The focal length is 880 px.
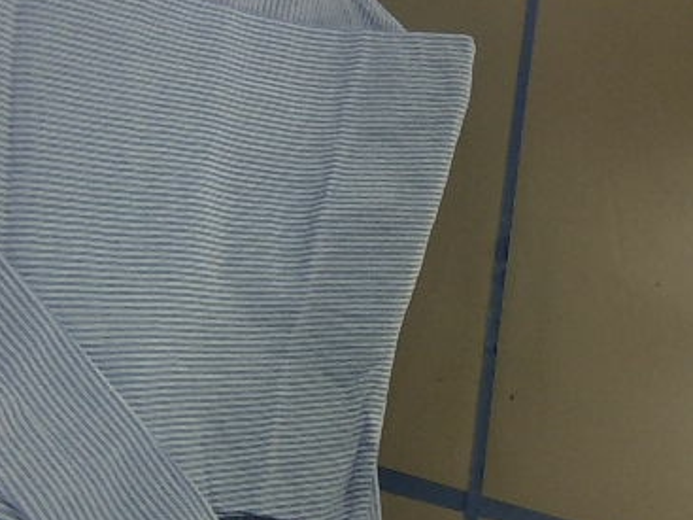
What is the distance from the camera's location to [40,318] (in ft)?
0.907

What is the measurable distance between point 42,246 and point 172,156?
6.1 centimetres

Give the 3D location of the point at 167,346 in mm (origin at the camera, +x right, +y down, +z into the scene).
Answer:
(-63, 31, 307)

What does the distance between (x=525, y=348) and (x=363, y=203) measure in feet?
0.474

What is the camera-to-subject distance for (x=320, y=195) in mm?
360

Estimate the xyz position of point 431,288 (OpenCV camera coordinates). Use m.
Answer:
(0.040, 0.014, 0.417)

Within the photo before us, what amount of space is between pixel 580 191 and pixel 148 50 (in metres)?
0.286

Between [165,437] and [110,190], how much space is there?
8.8 centimetres

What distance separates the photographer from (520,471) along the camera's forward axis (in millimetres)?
442

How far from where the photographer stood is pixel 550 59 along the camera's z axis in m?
0.515

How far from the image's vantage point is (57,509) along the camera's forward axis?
10.55 inches

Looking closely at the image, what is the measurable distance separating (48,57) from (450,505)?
25.9cm

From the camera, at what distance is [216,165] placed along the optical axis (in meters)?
0.334

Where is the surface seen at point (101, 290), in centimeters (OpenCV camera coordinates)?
(-8.3, 1.0, 29.4)

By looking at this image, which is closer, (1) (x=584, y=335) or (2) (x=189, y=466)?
(2) (x=189, y=466)

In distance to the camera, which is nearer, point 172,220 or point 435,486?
point 172,220

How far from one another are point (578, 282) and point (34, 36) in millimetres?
325

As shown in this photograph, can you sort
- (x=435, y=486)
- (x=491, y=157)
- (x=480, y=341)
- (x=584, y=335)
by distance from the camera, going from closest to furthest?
(x=435, y=486) < (x=480, y=341) < (x=491, y=157) < (x=584, y=335)

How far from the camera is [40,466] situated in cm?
26.7

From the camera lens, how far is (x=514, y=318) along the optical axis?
45.6 centimetres

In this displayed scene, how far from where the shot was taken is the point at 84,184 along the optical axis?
0.979 feet

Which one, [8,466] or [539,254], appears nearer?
[8,466]

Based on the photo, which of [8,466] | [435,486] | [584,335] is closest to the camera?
[8,466]
